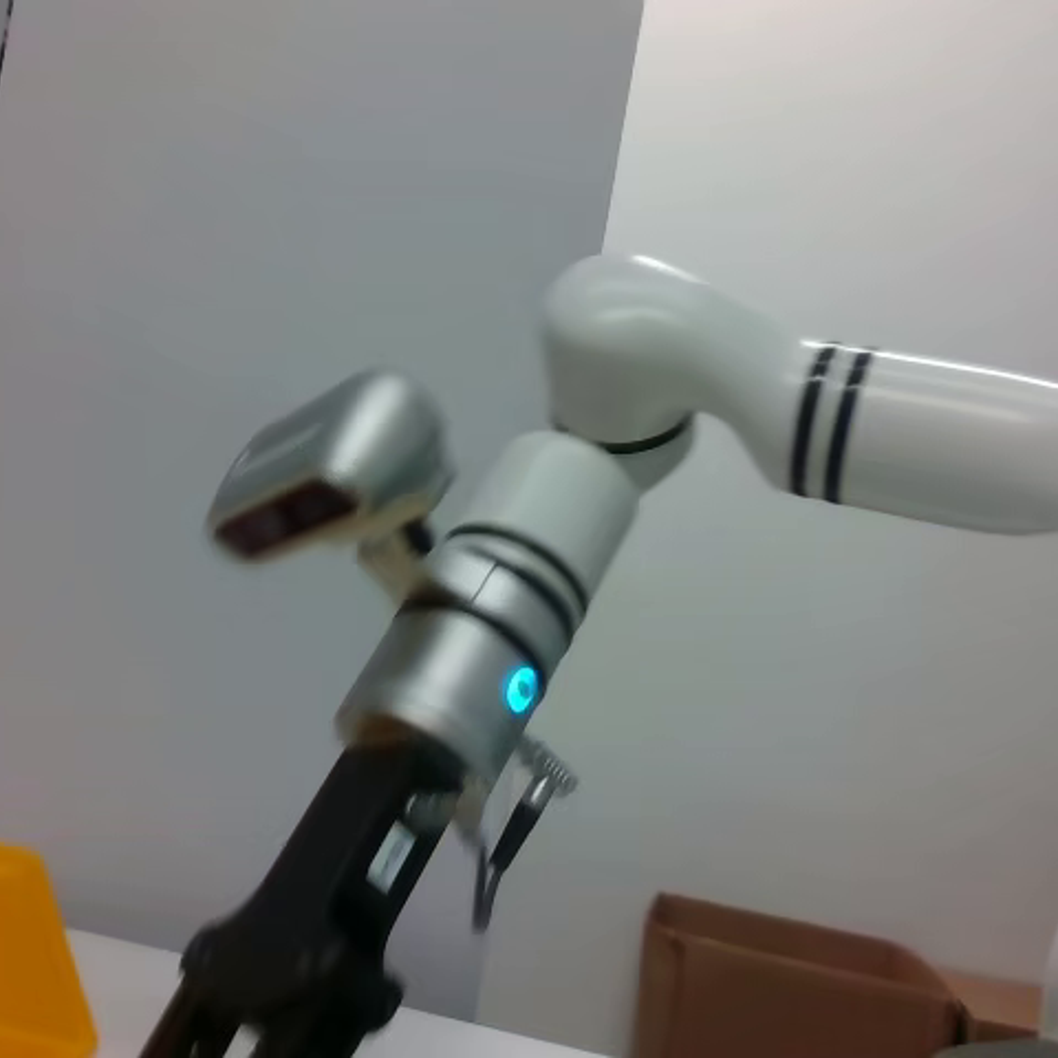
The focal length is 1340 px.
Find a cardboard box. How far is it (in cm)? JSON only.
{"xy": [801, 979], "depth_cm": 237.9}
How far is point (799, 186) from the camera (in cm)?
214.6
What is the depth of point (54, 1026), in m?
0.484
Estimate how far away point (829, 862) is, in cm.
251.4
